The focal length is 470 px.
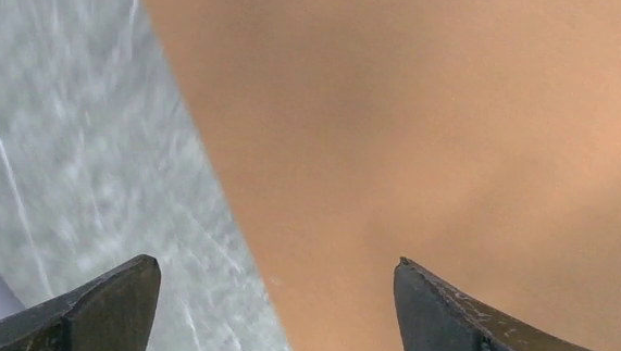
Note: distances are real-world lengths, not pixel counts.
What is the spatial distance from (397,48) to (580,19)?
0.241 ft

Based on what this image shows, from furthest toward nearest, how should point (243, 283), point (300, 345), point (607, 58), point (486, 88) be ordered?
1. point (243, 283)
2. point (300, 345)
3. point (486, 88)
4. point (607, 58)

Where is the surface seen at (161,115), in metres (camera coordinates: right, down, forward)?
(-0.129, -0.051, 0.406)

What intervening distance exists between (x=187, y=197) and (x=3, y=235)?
0.190 meters

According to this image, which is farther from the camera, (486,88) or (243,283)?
(243,283)

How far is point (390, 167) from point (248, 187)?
0.095 metres

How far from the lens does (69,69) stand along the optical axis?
417mm

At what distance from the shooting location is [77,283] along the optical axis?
42.0 cm

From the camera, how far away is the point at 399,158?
0.778ft

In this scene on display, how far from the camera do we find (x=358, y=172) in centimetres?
25.1

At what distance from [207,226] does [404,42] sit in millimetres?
248

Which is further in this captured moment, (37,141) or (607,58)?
(37,141)

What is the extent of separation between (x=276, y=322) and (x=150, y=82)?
0.234m

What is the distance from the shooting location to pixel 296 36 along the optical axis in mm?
251

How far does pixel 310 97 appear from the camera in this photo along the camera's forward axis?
254 millimetres

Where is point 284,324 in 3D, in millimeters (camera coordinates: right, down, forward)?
(-18, 99, 306)

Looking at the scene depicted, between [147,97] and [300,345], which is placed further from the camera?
[147,97]

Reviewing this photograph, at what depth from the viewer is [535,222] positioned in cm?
21.4

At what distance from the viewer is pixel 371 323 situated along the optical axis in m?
0.271

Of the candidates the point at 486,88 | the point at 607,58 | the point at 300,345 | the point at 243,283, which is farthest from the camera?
the point at 243,283

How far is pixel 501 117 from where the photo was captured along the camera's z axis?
0.208 m

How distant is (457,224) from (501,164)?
0.036 meters

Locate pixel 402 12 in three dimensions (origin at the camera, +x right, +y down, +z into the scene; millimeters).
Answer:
(41, -73, 219)
